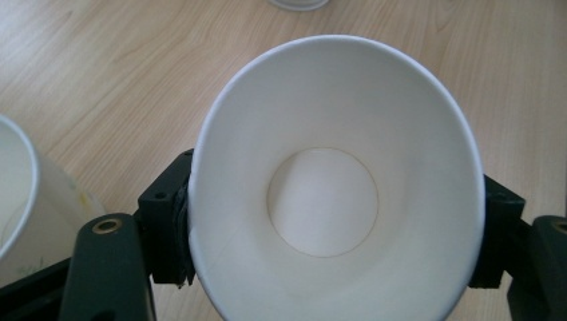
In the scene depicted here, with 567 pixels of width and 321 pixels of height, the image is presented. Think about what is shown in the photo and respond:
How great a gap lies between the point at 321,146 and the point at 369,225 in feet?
0.13

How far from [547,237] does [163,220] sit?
82mm

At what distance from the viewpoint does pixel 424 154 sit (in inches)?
3.29

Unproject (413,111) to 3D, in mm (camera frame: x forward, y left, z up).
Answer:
(82, -37, 14)

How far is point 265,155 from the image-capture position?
109mm

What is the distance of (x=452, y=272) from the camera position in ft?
0.23

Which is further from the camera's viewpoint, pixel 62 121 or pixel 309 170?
pixel 62 121

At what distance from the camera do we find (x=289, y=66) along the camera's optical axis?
84mm

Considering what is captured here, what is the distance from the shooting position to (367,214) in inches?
4.66

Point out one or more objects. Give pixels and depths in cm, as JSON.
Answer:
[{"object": "white paper cup", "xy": [334, 186], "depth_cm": 12.6}]

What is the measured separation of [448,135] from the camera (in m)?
0.07

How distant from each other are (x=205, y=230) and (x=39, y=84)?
21.0 centimetres

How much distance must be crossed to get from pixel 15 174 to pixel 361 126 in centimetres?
16.4

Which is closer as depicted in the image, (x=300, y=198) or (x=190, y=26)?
(x=300, y=198)

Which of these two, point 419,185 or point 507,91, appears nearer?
point 419,185

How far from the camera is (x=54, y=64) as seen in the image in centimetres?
21.0

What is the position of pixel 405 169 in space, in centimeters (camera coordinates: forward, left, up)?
(9.2, -4.0, -0.3)

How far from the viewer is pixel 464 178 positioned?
0.07m
